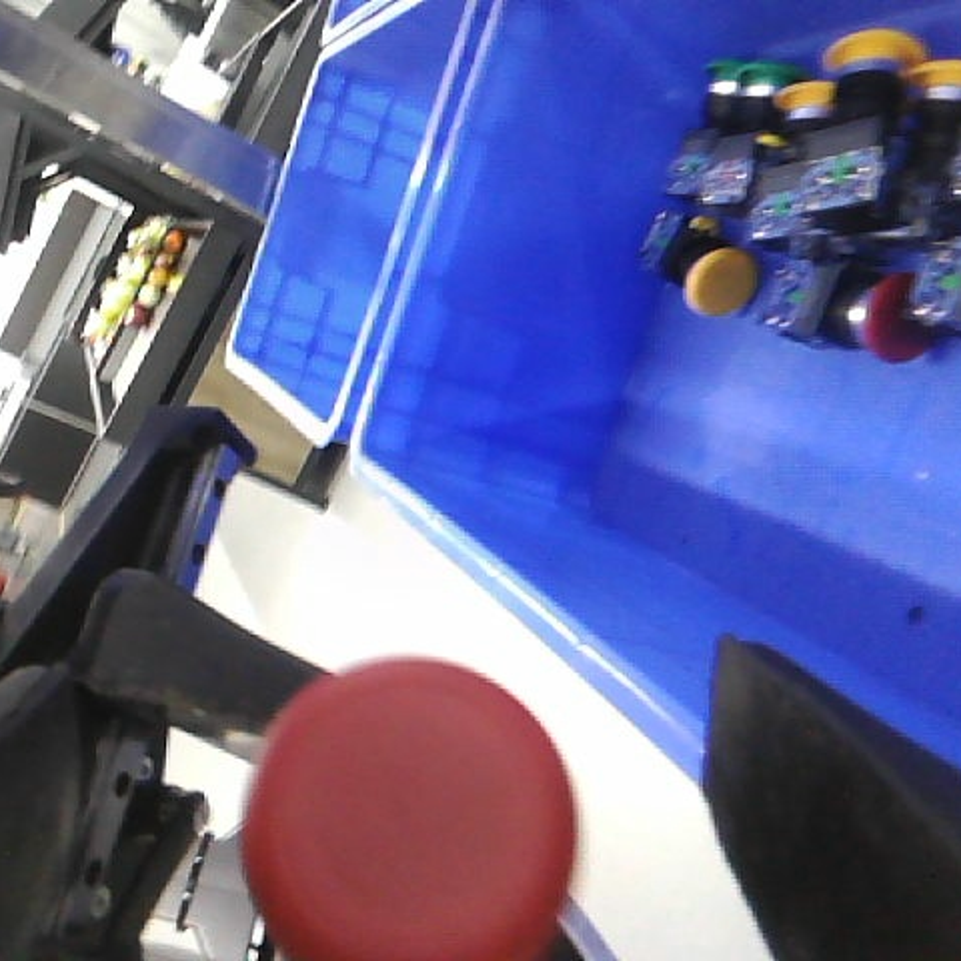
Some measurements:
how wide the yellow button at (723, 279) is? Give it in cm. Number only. 3.8
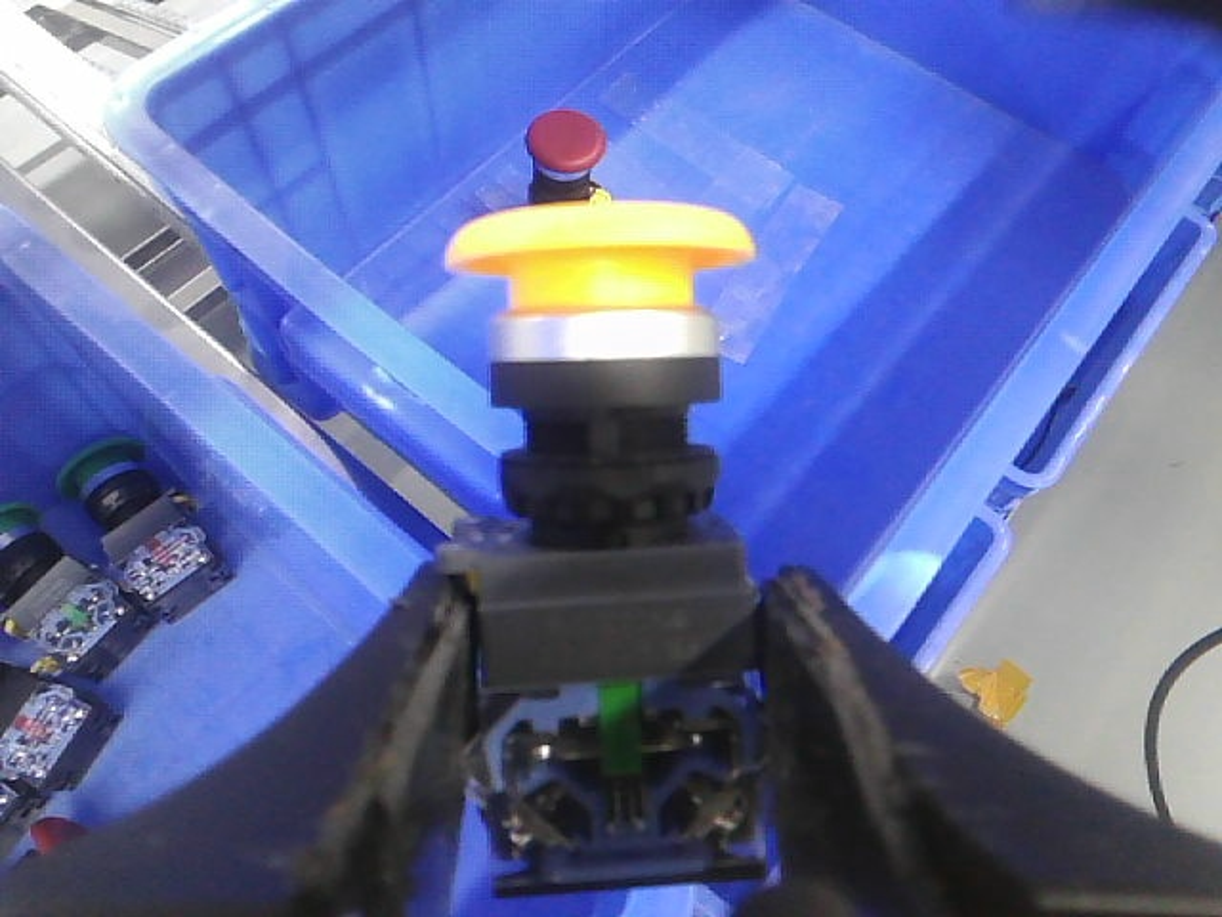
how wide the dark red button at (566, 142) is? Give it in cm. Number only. 3.8
